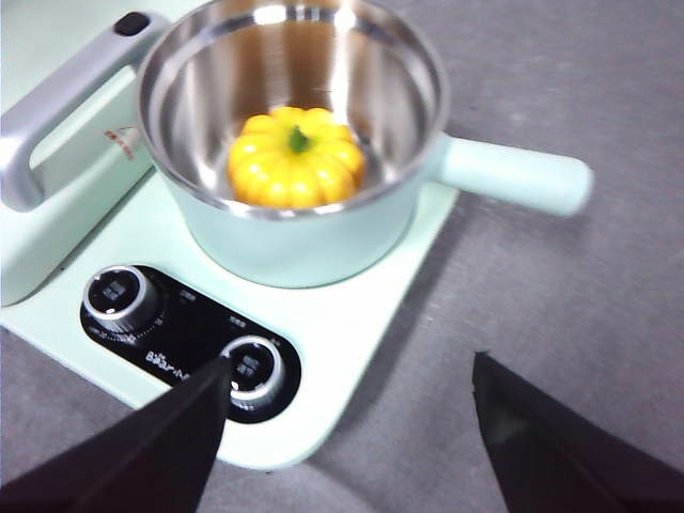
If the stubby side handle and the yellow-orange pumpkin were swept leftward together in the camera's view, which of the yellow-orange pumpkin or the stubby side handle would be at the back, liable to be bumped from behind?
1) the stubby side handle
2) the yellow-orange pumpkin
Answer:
1) the stubby side handle
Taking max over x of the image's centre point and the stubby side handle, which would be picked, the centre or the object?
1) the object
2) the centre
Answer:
1) the object
